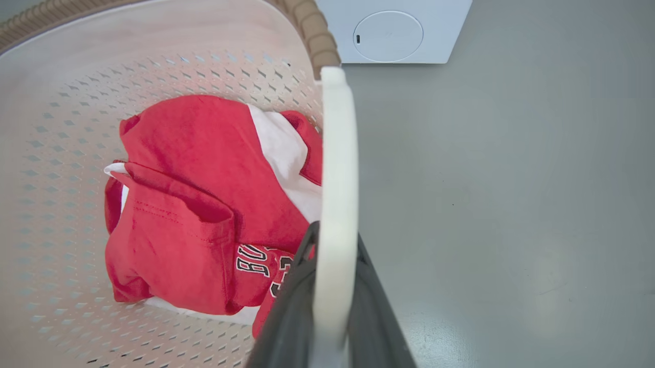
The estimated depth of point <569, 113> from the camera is 23 cm.
